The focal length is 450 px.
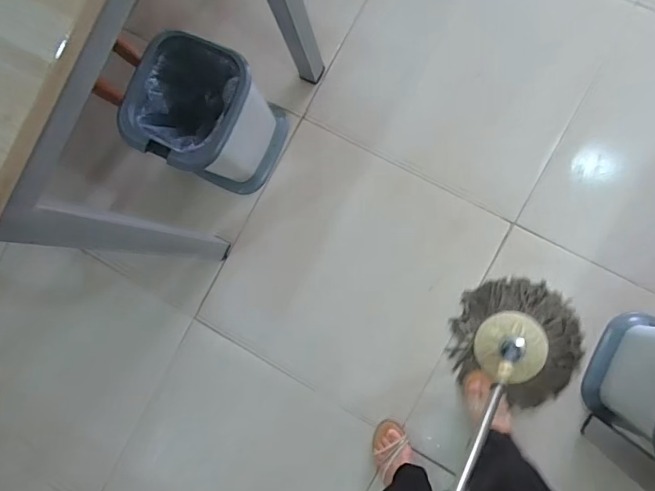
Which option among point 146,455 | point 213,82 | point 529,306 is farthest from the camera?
point 146,455

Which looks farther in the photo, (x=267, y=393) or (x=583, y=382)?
(x=267, y=393)

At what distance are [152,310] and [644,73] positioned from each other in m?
1.345

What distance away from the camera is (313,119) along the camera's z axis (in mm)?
1158

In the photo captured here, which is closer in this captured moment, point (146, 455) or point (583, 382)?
point (583, 382)

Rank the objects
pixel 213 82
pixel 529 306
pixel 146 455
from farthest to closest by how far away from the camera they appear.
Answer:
pixel 146 455, pixel 529 306, pixel 213 82

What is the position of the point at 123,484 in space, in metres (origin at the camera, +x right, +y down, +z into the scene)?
(-0.524, 0.614, 1.161)

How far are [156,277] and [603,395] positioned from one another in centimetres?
108.6

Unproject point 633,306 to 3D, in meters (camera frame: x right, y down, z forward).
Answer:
(0.694, 0.139, 1.025)

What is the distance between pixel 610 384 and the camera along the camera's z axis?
1002 mm

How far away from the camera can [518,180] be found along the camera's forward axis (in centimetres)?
107.7

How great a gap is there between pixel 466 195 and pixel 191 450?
3.135 feet

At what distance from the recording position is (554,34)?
108.3cm

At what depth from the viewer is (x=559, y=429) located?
101.7cm

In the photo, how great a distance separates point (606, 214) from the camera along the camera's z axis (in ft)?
3.495

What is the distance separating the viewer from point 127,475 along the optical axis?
116.2cm

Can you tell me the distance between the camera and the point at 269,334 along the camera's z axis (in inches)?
47.14

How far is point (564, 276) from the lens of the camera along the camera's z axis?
1046 mm

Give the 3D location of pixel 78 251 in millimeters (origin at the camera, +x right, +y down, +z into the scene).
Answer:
(-686, 16, 1247)

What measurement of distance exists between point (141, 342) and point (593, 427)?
110.9 cm

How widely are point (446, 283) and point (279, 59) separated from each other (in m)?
0.721

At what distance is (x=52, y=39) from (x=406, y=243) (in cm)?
84.7
